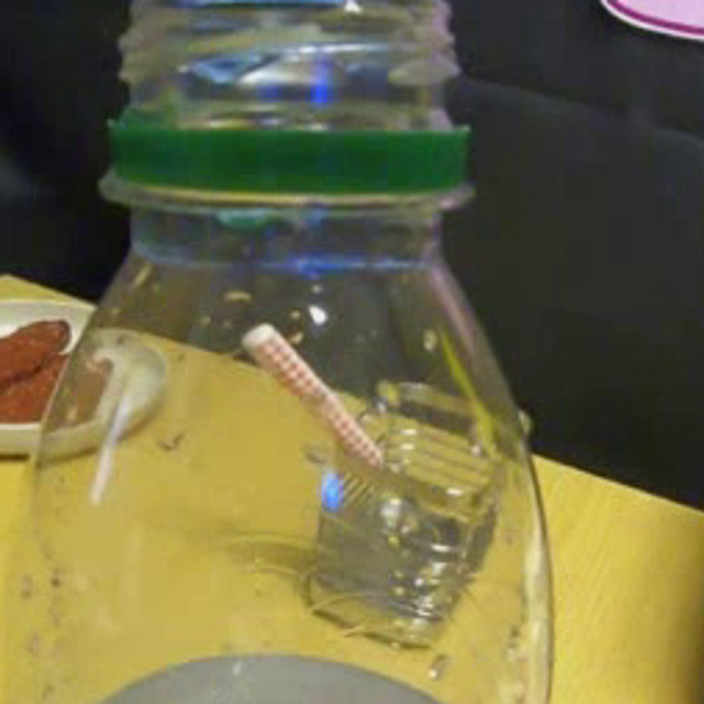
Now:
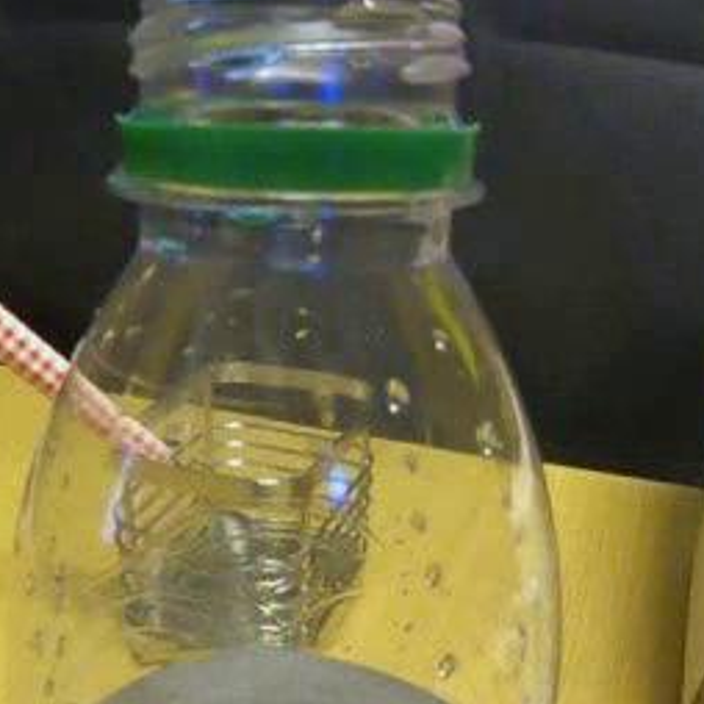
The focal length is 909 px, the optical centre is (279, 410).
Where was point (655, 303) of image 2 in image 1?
out of view
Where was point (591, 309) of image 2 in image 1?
[691, 363]
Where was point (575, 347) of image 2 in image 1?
[671, 392]
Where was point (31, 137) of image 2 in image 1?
hidden
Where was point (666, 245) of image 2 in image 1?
out of view
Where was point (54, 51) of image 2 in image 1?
hidden
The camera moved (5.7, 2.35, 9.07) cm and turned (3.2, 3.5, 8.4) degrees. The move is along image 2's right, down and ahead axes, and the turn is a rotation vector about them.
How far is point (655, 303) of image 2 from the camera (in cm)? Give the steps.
Same point in image 1: out of view, so can't triangulate
Depth by eye ≈ 47.1 cm
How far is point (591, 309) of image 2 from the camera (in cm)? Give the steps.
Same point in image 1: (691, 363)
Lens distortion: too large to triangulate
Depth by eye ≈ 48.7 cm
